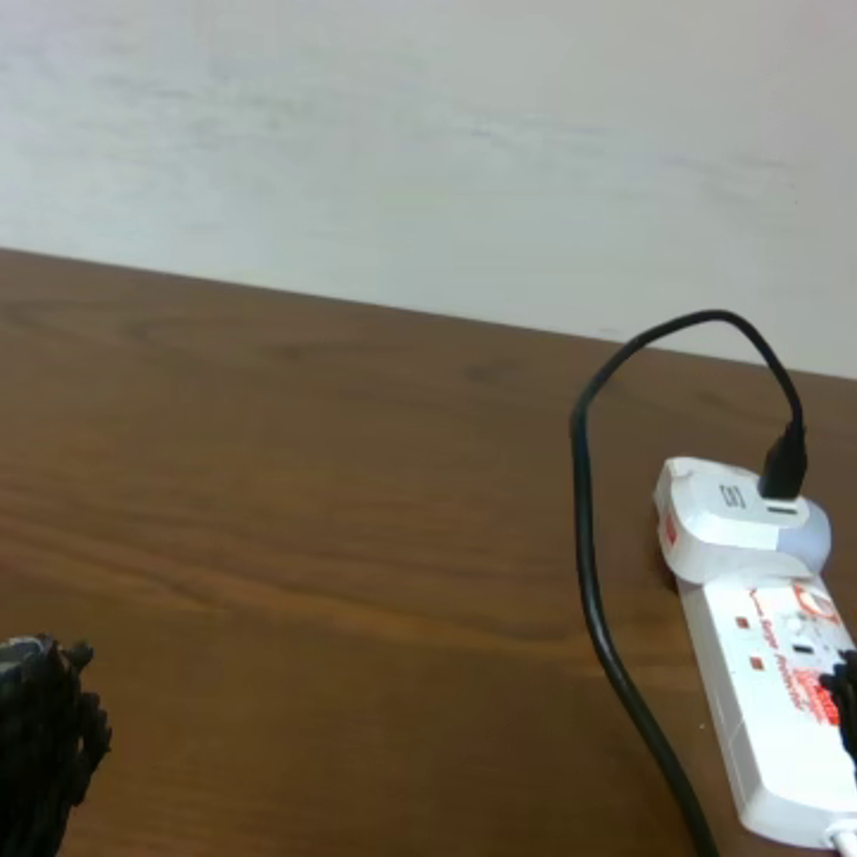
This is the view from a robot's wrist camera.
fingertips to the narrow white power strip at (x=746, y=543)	0.281 m
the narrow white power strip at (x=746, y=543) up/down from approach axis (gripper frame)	down by 0.118 m
